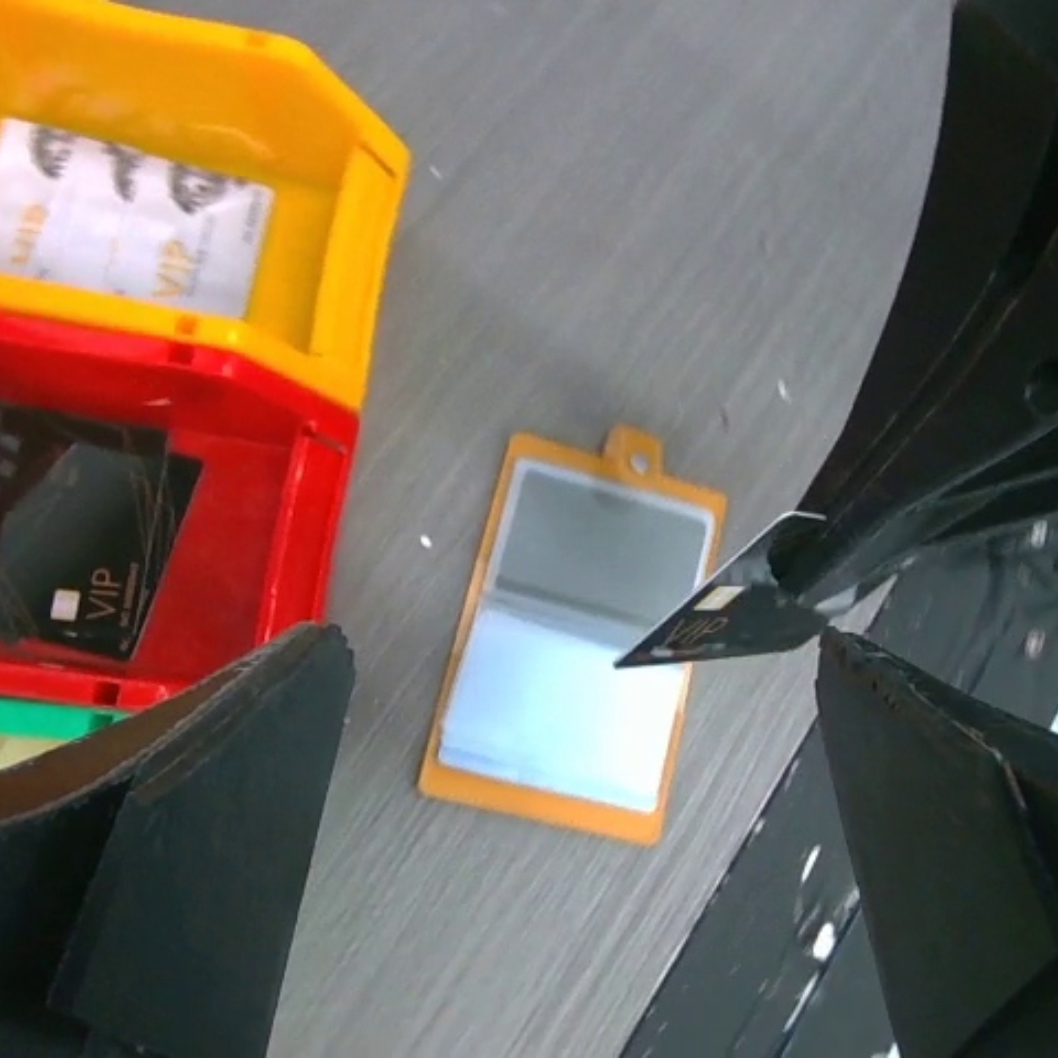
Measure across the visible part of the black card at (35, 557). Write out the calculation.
True size ≈ 8.9 cm
Edges: (20, 640), (61, 414)
Apparent size = √((61 - 20)² + (640 - 414)²) = 230 px
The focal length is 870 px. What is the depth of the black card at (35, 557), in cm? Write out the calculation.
Distance from the camera = focal length · true size / apparent size = 870 · 8.9 / 230 = 33.7 cm
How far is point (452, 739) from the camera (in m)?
0.355
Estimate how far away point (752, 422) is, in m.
0.415
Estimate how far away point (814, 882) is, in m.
0.386
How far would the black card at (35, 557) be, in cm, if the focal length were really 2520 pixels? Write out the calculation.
Distance from the camera = focal length · true size / apparent size = 2520 · 8.9 / 230 = 97.5 cm
